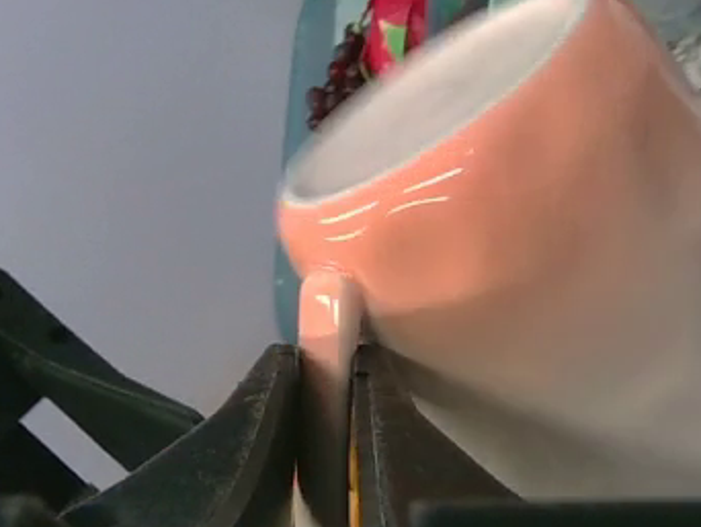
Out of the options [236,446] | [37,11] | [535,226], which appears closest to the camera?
[236,446]

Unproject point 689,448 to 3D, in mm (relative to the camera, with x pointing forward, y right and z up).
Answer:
(158, 67, -37)

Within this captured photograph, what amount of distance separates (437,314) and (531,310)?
1.6cm

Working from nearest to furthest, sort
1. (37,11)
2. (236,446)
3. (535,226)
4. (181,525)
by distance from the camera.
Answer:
(181,525)
(236,446)
(535,226)
(37,11)

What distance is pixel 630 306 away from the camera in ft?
0.462

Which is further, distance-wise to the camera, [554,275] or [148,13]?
[148,13]

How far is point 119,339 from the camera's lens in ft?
2.654

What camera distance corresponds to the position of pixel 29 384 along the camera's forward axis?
30.7 centimetres

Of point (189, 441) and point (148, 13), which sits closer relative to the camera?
point (189, 441)

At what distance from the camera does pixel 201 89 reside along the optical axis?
85.6cm

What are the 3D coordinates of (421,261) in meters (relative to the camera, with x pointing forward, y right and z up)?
(0.133, 0.012, 0.000)

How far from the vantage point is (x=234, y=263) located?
86.7cm

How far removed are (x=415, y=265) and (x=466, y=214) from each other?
1.2cm

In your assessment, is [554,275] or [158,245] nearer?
[554,275]

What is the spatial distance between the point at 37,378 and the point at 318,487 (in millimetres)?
198

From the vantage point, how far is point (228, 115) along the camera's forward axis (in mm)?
868

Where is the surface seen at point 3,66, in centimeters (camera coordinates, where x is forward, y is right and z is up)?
(76.8, -33.2, 18.8)

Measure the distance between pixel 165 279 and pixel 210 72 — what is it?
0.743ft

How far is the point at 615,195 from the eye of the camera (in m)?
0.133

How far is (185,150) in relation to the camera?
84.6 cm

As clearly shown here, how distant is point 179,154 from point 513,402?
0.741 m

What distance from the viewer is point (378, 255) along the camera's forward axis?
135 millimetres

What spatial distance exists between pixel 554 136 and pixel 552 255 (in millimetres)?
19
